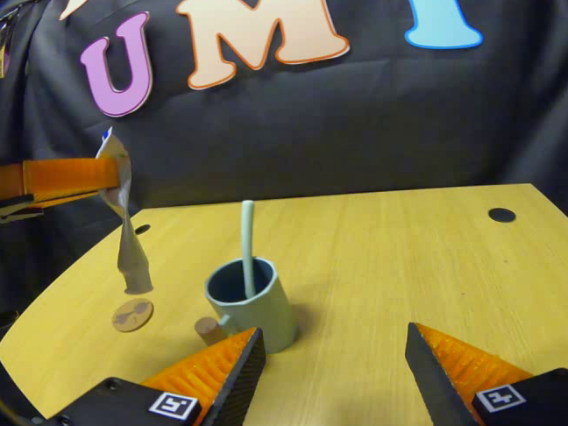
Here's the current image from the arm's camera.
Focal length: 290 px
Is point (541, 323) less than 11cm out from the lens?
no
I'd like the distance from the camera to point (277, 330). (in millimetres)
263mm
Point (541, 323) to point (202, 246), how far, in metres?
0.558m
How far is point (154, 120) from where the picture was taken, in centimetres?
64.8cm
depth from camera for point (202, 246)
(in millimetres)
532mm
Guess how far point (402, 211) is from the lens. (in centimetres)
49.0cm
